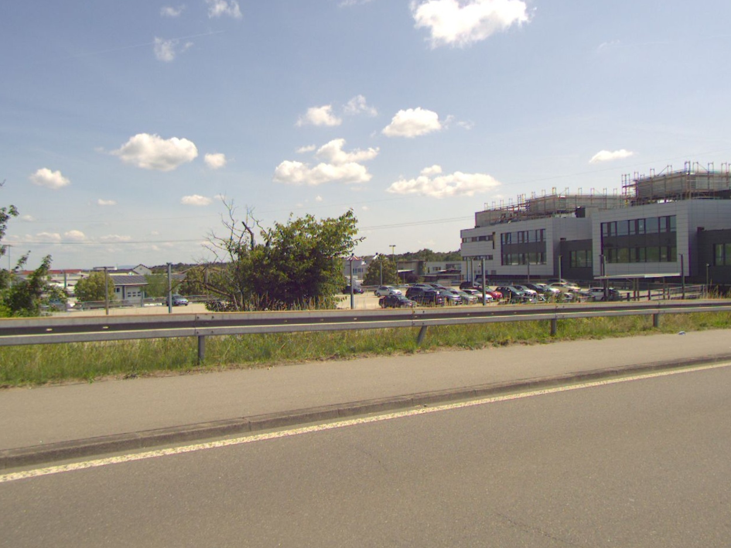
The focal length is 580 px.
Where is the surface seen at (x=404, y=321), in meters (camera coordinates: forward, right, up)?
(10.14, 0.65, -0.79)

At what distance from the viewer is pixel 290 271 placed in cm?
1127

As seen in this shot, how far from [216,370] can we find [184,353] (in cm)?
79

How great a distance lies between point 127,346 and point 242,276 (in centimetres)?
404

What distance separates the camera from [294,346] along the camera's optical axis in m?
9.14

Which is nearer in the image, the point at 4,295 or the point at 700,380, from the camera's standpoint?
the point at 700,380

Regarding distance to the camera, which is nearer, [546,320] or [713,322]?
[546,320]

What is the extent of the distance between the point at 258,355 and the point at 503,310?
5.48 m

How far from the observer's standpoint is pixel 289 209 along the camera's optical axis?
1167cm

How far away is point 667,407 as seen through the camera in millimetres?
6723

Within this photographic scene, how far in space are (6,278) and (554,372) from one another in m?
8.64

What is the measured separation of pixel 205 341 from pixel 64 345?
197cm

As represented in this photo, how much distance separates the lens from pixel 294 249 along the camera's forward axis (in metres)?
11.4

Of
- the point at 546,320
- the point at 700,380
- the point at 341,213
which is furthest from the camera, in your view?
the point at 546,320

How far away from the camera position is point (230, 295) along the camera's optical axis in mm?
11879

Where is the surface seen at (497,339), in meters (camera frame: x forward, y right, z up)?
(11.30, 2.46, -1.20)

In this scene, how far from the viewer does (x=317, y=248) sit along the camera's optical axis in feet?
38.0

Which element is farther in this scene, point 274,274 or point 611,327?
point 611,327

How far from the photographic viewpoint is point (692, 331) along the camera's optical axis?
46.0 ft

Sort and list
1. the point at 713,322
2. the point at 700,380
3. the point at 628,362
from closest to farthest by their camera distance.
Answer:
1. the point at 700,380
2. the point at 628,362
3. the point at 713,322

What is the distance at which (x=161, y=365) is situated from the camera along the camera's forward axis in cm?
748

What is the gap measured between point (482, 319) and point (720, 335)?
5253 millimetres

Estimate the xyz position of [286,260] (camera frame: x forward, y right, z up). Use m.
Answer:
(11.23, -1.57, 0.25)
